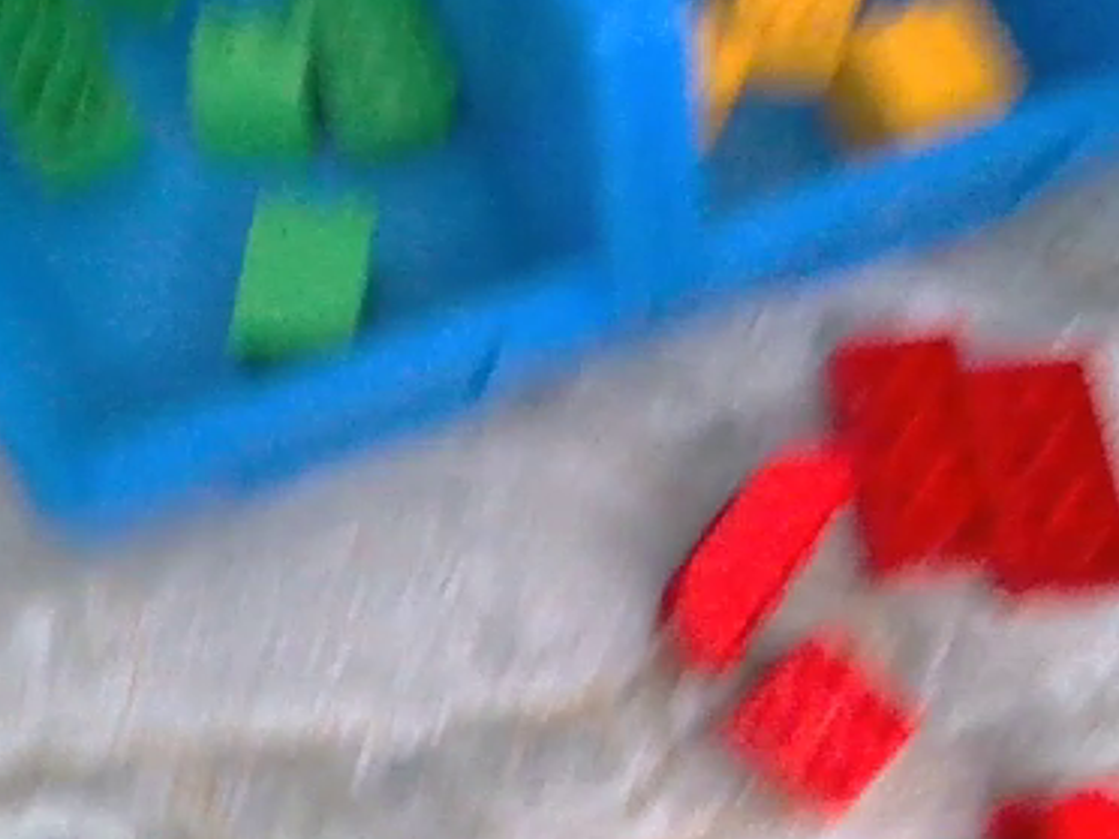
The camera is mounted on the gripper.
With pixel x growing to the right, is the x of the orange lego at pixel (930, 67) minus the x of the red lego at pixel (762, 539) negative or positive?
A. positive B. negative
A
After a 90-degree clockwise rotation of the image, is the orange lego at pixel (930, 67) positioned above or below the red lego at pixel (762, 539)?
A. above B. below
B
